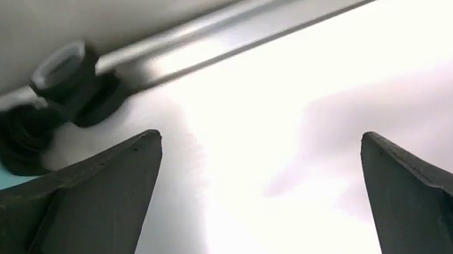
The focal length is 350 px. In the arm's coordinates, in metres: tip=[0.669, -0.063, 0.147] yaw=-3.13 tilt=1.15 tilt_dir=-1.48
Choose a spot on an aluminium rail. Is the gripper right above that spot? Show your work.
Aluminium rail: pixel (292, 0)
Going straight down, the gripper lands at: (293, 165)
Error right in the image ≈ 0.003 m
Error up in the image ≈ 0.139 m
Image right, in the arm's axes = (cos(yaw), sin(yaw)) = (cos(-3.13), sin(-3.13)) = (-1.000, -0.012)
Image up, in the arm's axes = (-sin(yaw), cos(yaw)) = (0.012, -1.000)
Move = error right * image right + error up * image up = 0.003 * (-1.000, -0.012) + 0.139 * (0.012, -1.000) = (-0.001, -0.139) m
New position = tip + move = (0.669, -0.063) + (-0.001, -0.139) = (0.668, -0.202) m
Distance to move = sqrt((-0.001)^2 + (-0.139)^2) = 0.139 m
Lined up (within 0.02 m)? 0.139 >= 0.02, so no
